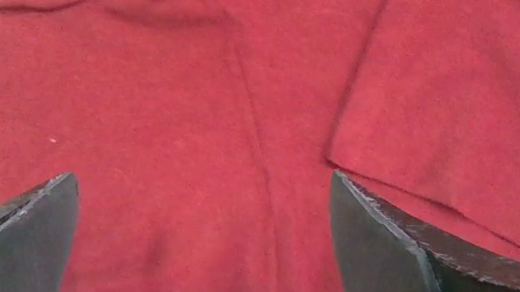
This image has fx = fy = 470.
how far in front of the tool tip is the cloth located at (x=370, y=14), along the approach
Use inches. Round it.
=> Approximately 5 inches
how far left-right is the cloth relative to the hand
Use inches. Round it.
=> 3 inches to the right
